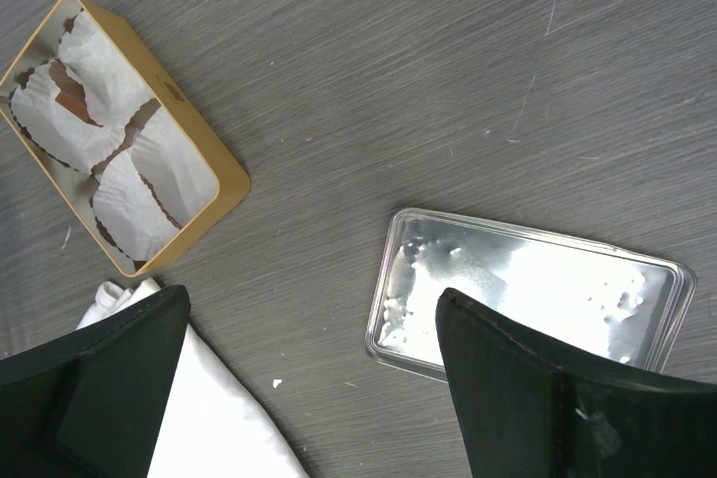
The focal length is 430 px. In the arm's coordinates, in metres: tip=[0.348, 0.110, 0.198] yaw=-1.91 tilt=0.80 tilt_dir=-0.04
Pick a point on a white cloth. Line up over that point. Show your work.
White cloth: at (220, 440)
Spot straight below the gripper: (384, 240)
Error right in the picture ≈ -0.133 m
Error up in the picture ≈ -0.175 m
Picture right, in the arm's axes = (cos(yaw), sin(yaw)) = (cos(-1.91), sin(-1.91)) = (-0.333, -0.943)
Picture up, in the arm's axes = (-sin(yaw), cos(yaw)) = (0.943, -0.333)
Move = error right · picture right + error up · picture up = -0.133 · (-0.333, -0.943) + (-0.175) · (0.943, -0.333) = (-0.121, 0.184) m
Target = tip + move = (0.348, 0.110) + (-0.121, 0.184) = (0.227, 0.294) m
Length of the move = √((-0.121)² + 0.184²) = 0.220 m
Lined up already (within 0.02 m)? 0.220 ≥ 0.02, so no
